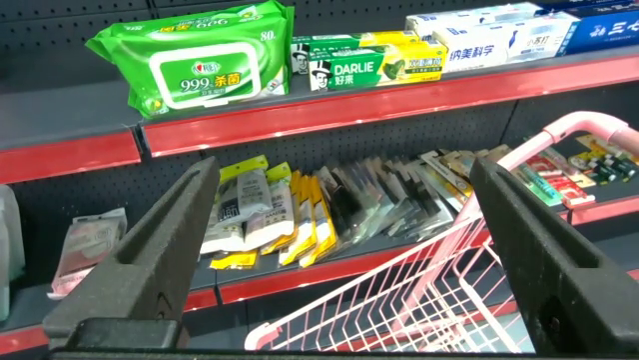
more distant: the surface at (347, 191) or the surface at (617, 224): The surface at (617, 224).
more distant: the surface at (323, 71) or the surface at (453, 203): The surface at (453, 203).
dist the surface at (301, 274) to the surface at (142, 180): 466 millimetres.
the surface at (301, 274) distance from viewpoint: 712 millimetres.
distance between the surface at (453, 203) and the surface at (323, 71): 551 millimetres.
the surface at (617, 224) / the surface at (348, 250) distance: 1025 millimetres.
